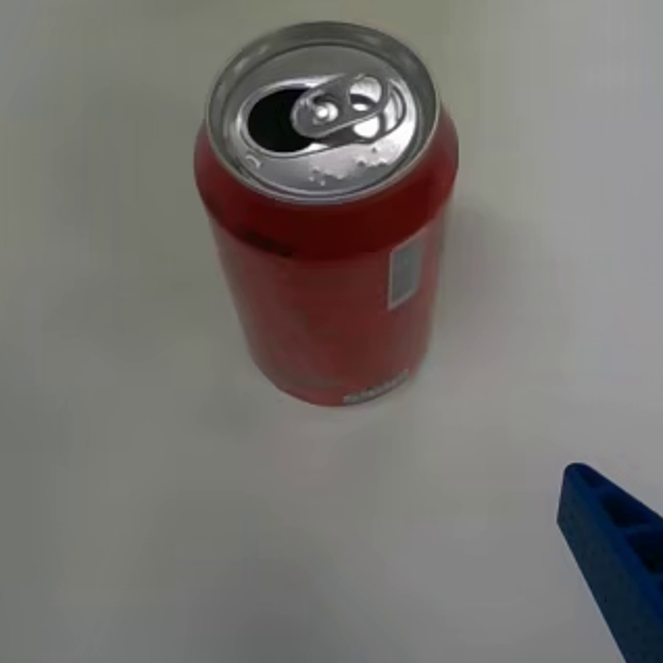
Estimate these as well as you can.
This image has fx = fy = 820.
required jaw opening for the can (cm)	5.5
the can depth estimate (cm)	18.2
